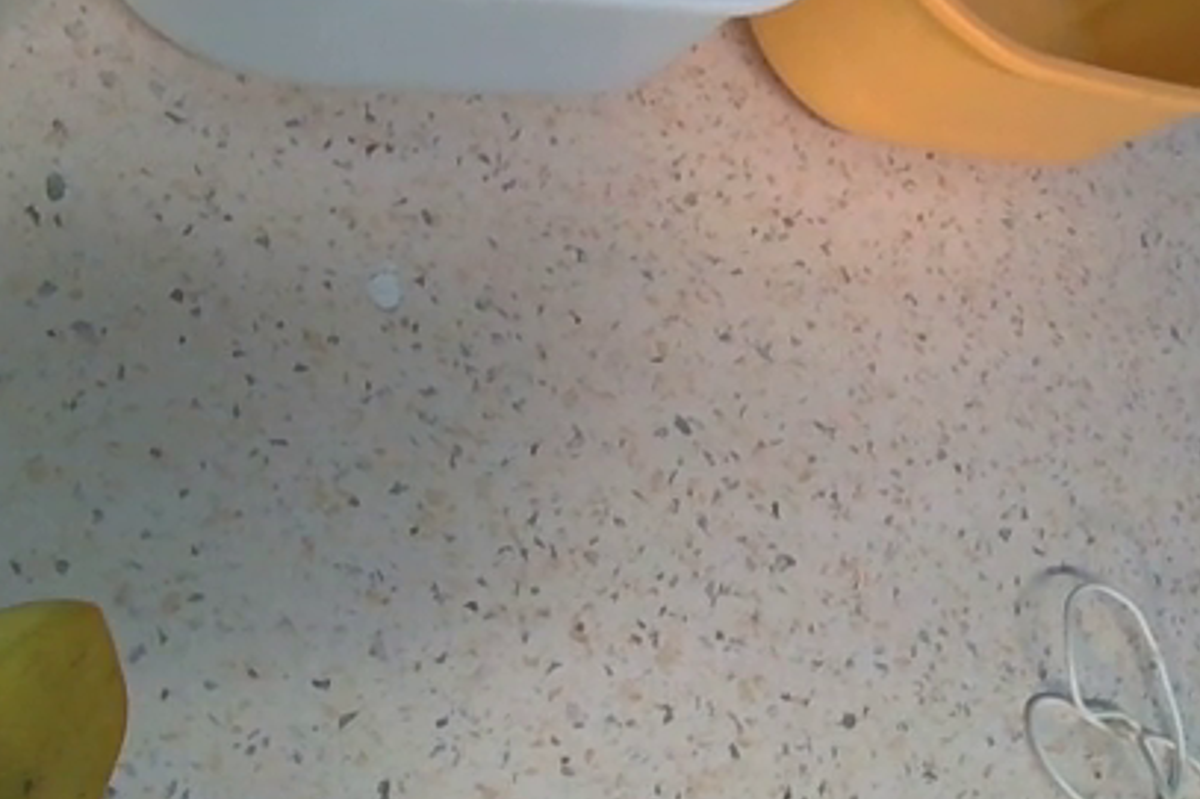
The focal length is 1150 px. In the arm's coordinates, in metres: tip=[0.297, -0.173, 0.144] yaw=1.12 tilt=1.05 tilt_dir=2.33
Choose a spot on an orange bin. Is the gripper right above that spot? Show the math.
Orange bin: at (1098, 10)
Going straight down, the gripper lands at: (283, 750)
Offset right in the picture ~ 0.221 m
Offset up in the picture ~ 0.232 m
Picture right, in the arm's axes = (cos(yaw), sin(yaw)) = (cos(1.12), sin(1.12)) = (0.436, 0.900)
Picture up, in the arm's axes = (-sin(yaw), cos(yaw)) = (-0.900, 0.436)
Move = offset right * picture right + offset up * picture up = 0.221 * (0.436, 0.900) + 0.232 * (-0.900, 0.436) = (-0.112, 0.300) m
New position = tip + move = (0.297, -0.173) + (-0.112, 0.300) = (0.185, 0.127) m
Distance to move = sqrt((-0.112)**2 + 0.300**2) = 0.320 m
Lined up (within 0.02 m)? 0.320 >= 0.02, so no
